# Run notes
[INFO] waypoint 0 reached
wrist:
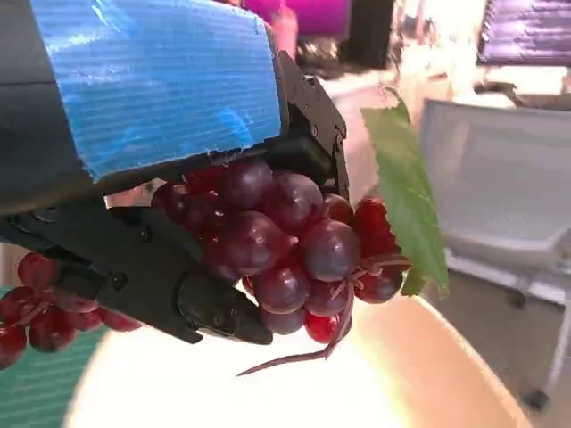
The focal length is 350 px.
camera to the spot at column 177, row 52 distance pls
6.2cm.
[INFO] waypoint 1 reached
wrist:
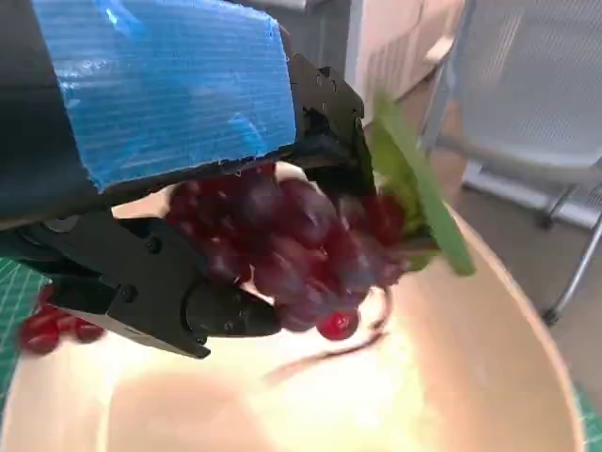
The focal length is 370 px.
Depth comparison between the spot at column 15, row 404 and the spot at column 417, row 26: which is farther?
The spot at column 417, row 26.
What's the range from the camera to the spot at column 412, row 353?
22.1cm.
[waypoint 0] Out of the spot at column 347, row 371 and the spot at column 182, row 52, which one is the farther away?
The spot at column 347, row 371.
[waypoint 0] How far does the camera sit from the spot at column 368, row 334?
29.4cm.
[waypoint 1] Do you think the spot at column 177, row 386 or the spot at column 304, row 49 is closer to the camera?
The spot at column 177, row 386.
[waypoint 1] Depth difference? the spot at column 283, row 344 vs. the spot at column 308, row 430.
3.8cm.
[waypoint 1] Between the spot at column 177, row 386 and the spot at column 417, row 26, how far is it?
256.2cm.
